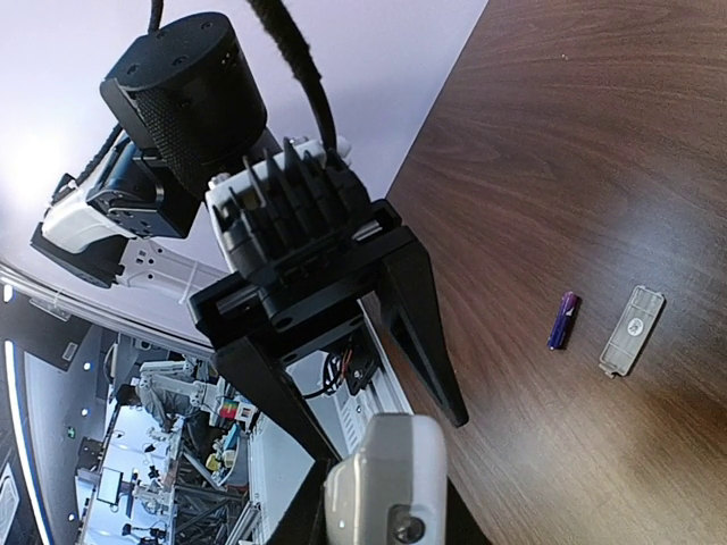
- Would you say the point at x=93, y=153 sits under 50 inches away from the camera?
= Yes.
- Which is at a greater distance from the camera, the point at x=153, y=244 or the point at x=535, y=417?
= point at x=153, y=244
- Distance from camera: which is greater, the point at x=362, y=165 or the point at x=243, y=333?
= point at x=362, y=165
